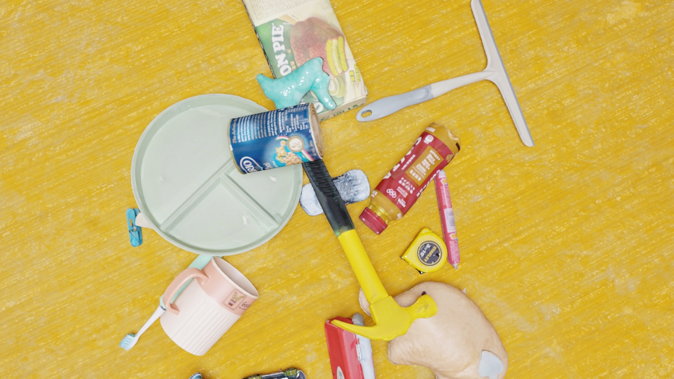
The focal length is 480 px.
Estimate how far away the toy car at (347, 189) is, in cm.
69.7
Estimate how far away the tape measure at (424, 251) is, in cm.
69.6
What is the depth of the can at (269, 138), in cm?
62.8
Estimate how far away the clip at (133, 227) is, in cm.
68.2
